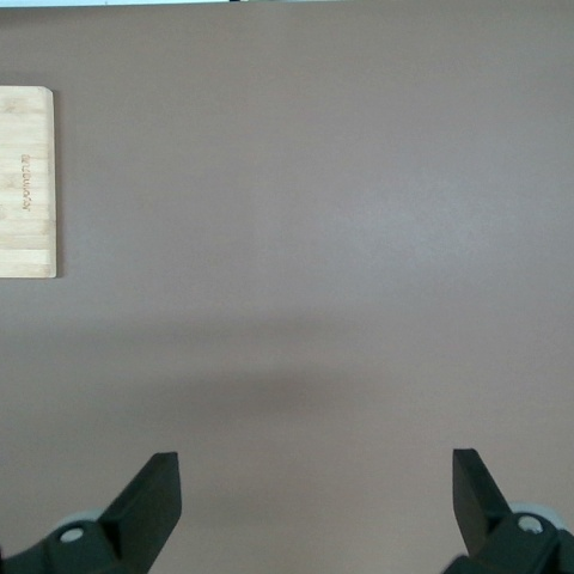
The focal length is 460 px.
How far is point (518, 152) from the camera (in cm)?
58.9
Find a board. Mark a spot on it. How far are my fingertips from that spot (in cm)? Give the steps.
Where the fingertips would meet: at (316, 457), depth ≈ 16.4 cm
Board: at (7, 120), depth ≈ 56.9 cm
Forward = object depth − fingertip depth = 56.9 − 16.4 = 40.5 cm
Right of the fingertips ≈ -41.1 cm
Down from the fingertips ≈ -26.9 cm
Straight-line distance = √(forward² + right² + down²) = √(40.5² + (-41.1)² + (-26.9)²) = 63.7 cm
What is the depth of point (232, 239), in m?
0.594
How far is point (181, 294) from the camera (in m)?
0.597
